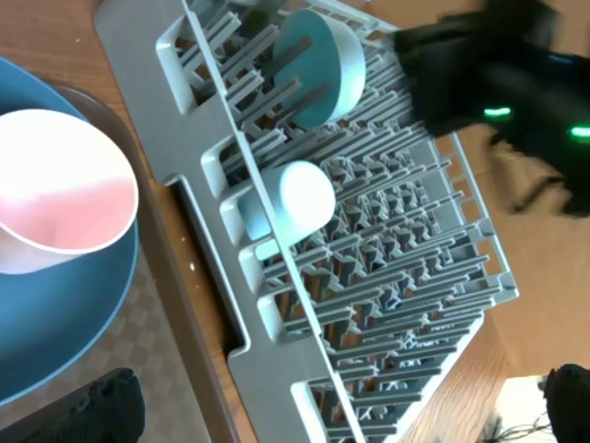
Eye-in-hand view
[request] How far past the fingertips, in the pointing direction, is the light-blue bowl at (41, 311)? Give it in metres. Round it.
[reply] Around 0.14 m
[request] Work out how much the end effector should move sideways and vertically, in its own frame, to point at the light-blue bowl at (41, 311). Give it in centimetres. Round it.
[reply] 18 cm to the left, 8 cm down
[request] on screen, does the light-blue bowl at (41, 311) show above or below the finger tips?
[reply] Above
